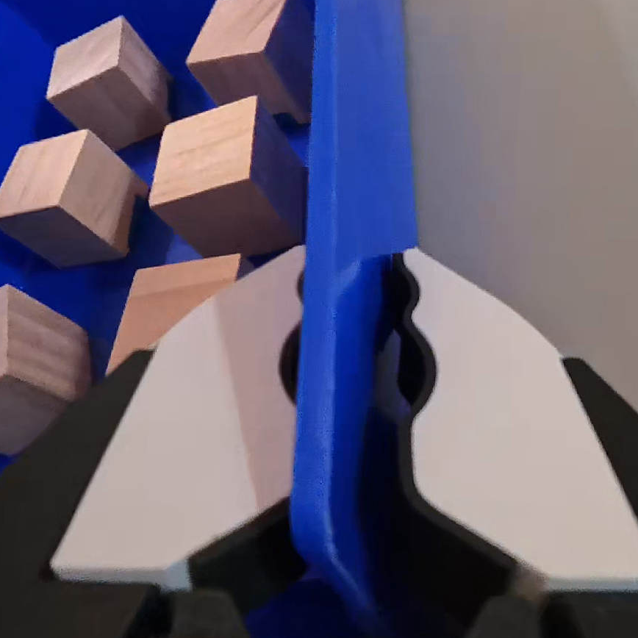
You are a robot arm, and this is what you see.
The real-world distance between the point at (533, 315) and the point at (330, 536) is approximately 121 mm.
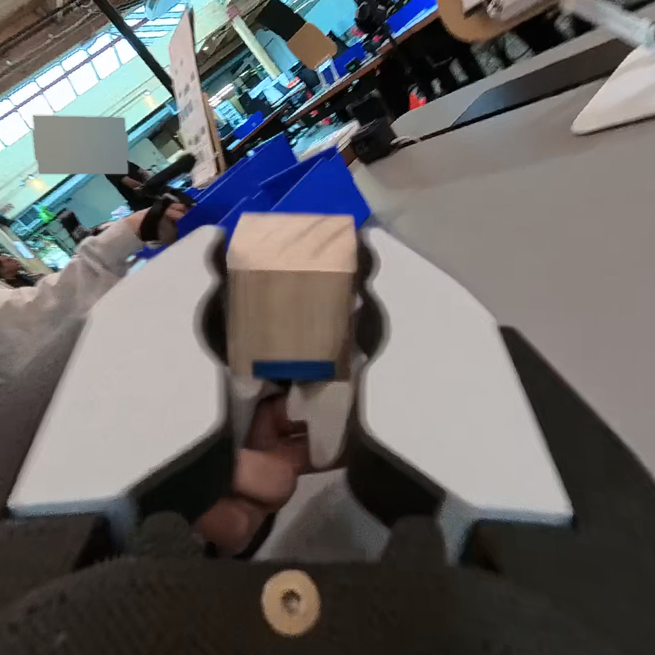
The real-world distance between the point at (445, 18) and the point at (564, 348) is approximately 338 mm.
